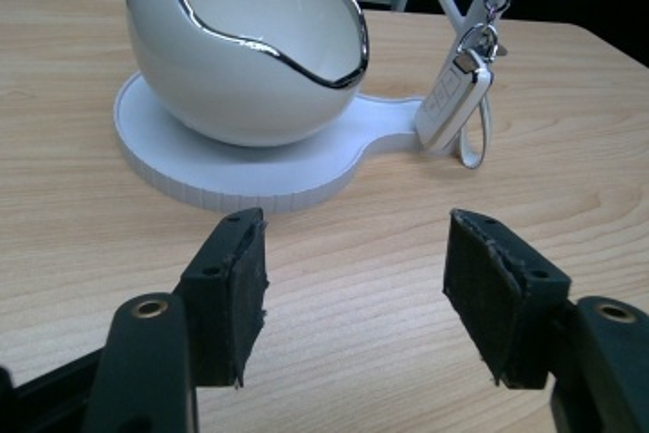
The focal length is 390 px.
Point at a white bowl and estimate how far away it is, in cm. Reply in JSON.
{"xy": [253, 64], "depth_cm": 17.7}
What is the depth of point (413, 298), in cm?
21.1
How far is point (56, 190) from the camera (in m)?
0.213
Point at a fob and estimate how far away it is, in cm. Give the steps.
Location: (447, 107)
Edge pixels: (424, 147), (479, 56)
Apparent span = √((479 − 424)² + (147 − 56)²) = 106 px
True span ≈ 6.6 cm
Distance = focal length × true span ÷ apparent span = 390 × 6.6 ÷ 106 = 24.3 cm
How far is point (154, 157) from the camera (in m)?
0.225
